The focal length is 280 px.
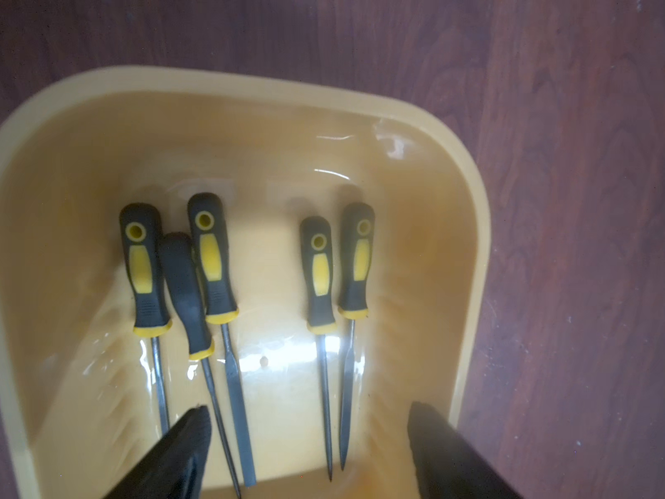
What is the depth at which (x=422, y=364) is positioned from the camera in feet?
0.473

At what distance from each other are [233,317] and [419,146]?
0.117 metres

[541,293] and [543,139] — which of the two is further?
[541,293]

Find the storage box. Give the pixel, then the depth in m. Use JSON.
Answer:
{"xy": [476, 242], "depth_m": 0.112}

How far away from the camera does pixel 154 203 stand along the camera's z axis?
13.3cm

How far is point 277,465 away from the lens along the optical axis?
184 millimetres

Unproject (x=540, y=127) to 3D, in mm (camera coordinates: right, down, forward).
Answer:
(130, -72, 188)

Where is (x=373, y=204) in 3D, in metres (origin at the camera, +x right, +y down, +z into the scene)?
(0.023, -0.024, 0.165)

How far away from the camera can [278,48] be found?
0.138 metres

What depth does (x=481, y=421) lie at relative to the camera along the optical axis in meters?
0.233

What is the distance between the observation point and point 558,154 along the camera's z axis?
196mm

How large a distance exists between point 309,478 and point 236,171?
0.196m

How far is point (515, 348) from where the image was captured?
224mm

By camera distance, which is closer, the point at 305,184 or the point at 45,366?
the point at 45,366

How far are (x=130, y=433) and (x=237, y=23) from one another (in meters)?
0.204

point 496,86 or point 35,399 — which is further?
point 496,86

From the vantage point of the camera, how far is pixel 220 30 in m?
0.129

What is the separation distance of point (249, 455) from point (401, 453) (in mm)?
95
